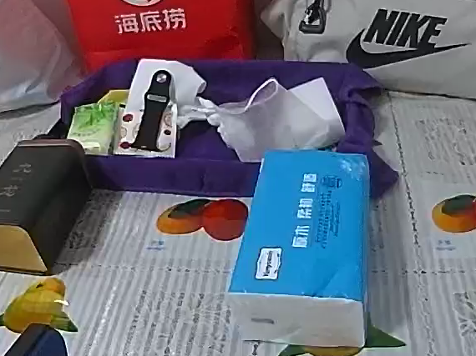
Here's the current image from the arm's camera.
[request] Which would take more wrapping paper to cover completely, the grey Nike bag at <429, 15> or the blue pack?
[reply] the grey Nike bag
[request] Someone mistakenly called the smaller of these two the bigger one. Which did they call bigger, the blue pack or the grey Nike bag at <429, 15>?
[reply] the blue pack
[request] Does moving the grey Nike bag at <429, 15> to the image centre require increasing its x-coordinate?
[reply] no
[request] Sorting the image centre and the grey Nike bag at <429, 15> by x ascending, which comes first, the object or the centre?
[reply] the centre
